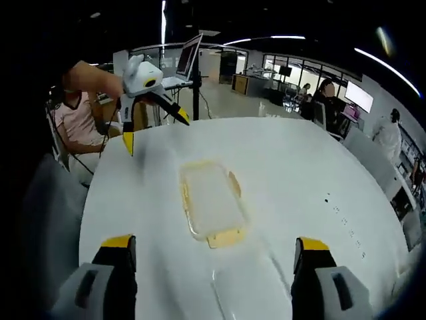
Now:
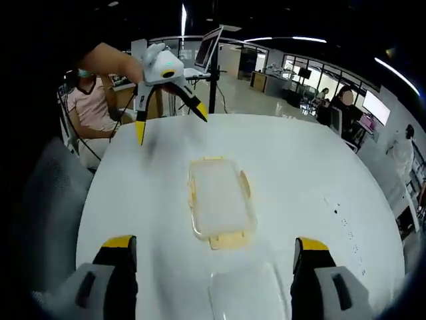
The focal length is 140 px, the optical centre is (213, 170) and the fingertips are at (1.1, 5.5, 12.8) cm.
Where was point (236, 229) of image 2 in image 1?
[231, 227]
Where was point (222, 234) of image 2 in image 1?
[219, 233]
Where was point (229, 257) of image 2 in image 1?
[228, 254]
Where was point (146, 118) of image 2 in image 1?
[133, 129]
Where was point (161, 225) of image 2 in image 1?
[159, 228]
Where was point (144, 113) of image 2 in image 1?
[131, 123]
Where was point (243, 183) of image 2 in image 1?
[233, 183]
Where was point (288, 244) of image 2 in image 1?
[284, 236]
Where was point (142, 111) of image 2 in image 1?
[128, 122]
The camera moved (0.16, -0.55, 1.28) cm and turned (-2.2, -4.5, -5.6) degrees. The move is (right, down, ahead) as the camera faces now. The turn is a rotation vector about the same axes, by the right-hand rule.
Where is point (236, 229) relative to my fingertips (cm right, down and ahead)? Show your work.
Same point in image 1: (231, 227)
Lens distortion: small
Without the rotation = (231, 227) rotated by (2.2, 4.5, 5.6) degrees = (237, 223)
Shift in y = 223 − 229 = -6 px, too small to triangulate
Depth ≈ 21.8 cm
Right of the camera ≈ 3.8 cm
Down from the camera ≈ 9.9 cm
Offset = (right, down, depth) − fingertips = (3.8, 9.9, 21.8) − (1.1, 5.5, 12.8) = (2.7, 4.4, 9.0) cm
Between the fingers? no
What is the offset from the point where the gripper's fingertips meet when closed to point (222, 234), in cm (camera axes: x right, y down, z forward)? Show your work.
Same point in image 1: (219, 233)
Lens distortion: small
Without the rotation = (219, 233) rotated by (2.2, 4.5, 5.6) degrees = (224, 228)
Shift in y = 228 − 234 = -6 px, too small to triangulate
Depth ≈ 21.0 cm
Right of the camera ≈ 1.4 cm
Down from the camera ≈ 10.3 cm
Offset = (right, down, depth) − fingertips = (1.4, 10.3, 21.0) − (1.1, 5.5, 12.8) = (0.3, 4.8, 8.2) cm
Between the fingers? no
